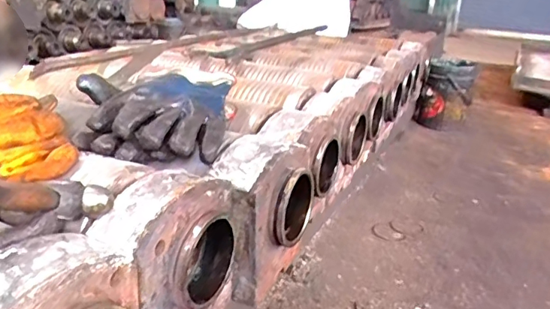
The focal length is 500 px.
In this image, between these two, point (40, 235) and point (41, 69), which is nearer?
point (40, 235)

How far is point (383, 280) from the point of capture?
148.4 cm

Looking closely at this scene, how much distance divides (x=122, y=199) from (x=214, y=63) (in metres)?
0.737

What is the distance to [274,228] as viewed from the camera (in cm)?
60.7

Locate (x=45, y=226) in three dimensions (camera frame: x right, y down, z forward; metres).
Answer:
(-0.195, 0.061, 0.424)

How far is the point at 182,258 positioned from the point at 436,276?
1260mm

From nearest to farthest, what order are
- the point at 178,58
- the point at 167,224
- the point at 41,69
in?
the point at 167,224 < the point at 41,69 < the point at 178,58

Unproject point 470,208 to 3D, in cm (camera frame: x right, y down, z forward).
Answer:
(85.1, 23.7, 216.9)

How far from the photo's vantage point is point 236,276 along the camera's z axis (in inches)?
24.32

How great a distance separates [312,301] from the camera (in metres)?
1.349

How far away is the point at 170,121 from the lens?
58.1 centimetres

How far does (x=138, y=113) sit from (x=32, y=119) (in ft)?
0.372

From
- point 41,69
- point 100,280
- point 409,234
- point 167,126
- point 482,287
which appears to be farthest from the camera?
point 409,234

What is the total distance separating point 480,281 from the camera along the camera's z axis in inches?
62.58

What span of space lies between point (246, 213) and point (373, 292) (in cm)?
95.1

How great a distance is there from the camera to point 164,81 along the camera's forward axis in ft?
2.388

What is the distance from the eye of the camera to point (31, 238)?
0.407m

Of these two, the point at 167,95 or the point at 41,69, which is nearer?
the point at 167,95

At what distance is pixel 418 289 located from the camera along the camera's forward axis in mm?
1477

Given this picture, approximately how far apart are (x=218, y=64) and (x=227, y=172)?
62.9 centimetres

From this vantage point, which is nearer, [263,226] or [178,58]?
[263,226]

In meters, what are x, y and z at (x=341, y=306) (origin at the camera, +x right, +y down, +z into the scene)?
(0.179, 0.411, 1.347)
